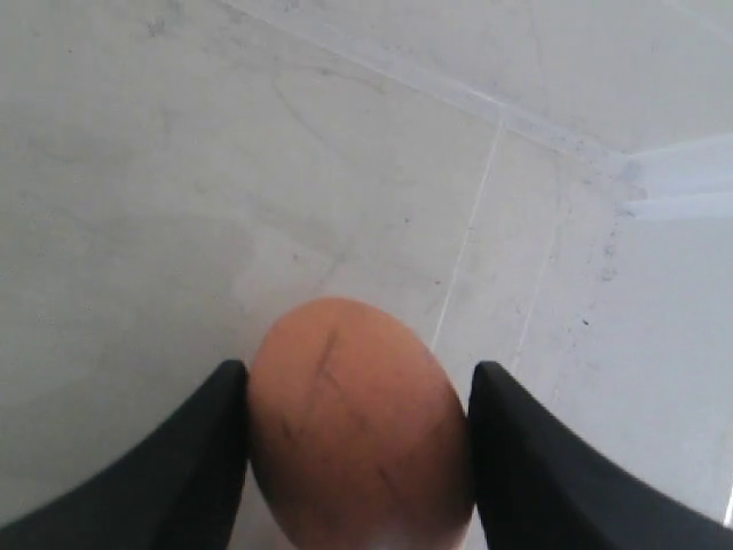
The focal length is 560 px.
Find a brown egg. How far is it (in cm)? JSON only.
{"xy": [360, 430], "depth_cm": 9.9}
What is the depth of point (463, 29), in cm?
15.6
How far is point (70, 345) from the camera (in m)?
0.12
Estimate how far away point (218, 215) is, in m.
0.14
